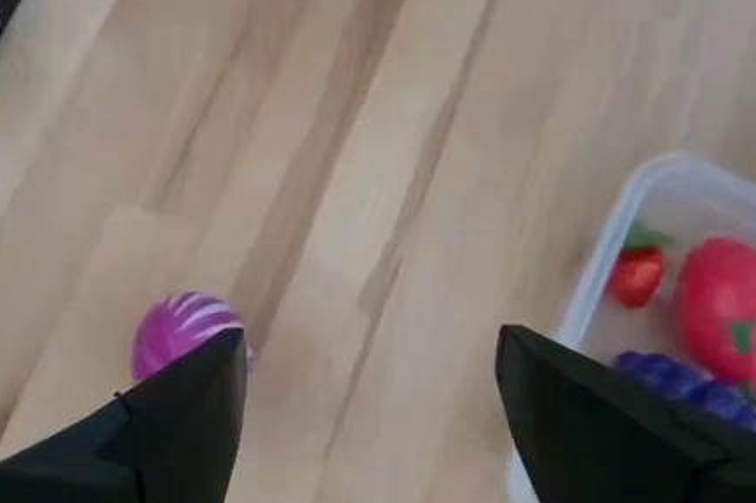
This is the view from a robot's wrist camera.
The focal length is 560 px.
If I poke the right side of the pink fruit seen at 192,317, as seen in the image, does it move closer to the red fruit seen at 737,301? no
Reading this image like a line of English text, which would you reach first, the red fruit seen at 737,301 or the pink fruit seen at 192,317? the pink fruit
